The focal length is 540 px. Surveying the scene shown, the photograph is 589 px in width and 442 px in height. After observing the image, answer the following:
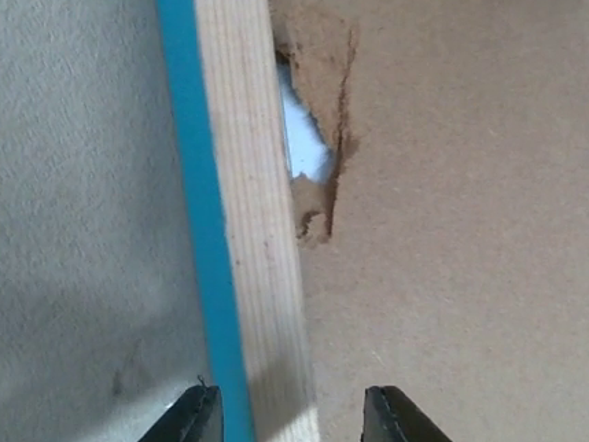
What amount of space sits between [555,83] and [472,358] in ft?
0.287

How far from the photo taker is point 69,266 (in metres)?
0.099

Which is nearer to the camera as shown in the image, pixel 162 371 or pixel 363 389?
pixel 162 371

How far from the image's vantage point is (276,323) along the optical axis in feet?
0.325

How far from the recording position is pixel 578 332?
0.177 metres

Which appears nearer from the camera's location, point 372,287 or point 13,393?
point 13,393

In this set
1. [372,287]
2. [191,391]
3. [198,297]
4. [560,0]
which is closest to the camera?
[191,391]

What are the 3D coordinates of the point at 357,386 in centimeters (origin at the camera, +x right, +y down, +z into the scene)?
(1.6, 4.1, 13.4)

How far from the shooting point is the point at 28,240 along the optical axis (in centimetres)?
9.6

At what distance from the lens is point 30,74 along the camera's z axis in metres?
0.095

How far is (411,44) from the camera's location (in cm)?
13.7

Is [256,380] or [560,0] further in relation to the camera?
[560,0]

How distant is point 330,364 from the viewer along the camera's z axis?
12.9cm

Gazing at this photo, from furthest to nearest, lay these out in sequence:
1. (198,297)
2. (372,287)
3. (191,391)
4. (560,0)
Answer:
(560,0) → (372,287) → (198,297) → (191,391)

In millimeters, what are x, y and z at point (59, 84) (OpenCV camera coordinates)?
(-43, -25, 97)

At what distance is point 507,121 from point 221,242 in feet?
0.329

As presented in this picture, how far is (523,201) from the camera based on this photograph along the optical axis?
16.0 centimetres

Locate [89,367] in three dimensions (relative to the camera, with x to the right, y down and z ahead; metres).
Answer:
(-0.039, 0.028, 0.102)

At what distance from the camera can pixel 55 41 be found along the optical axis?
0.097 m

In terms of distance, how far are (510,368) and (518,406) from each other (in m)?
0.013

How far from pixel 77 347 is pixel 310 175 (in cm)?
6.0
